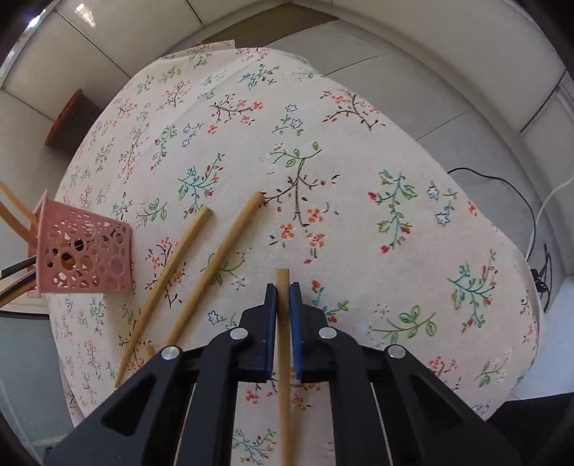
Q: In this picture, how far from the camera is point column 172, row 278?
A) 0.51 m
B) 0.16 m
C) 0.28 m
A: B
Q: Point column 305, row 70 or point column 294, row 406: which one is farther away from the camera?
A) point column 294, row 406
B) point column 305, row 70
A: B
Q: how far is it point column 294, row 406 to point column 262, row 76
A) 0.79 m
B) 0.47 m
C) 0.28 m
D) 0.17 m
A: C
Q: What's the range from the camera to point column 182, row 324?
A) 0.28 m
B) 0.53 m
C) 0.15 m
A: C
Q: How much distance lies between point column 172, row 278 and point column 220, row 276, point to point?
A) 0.01 m
B) 0.05 m
C) 0.02 m
A: B
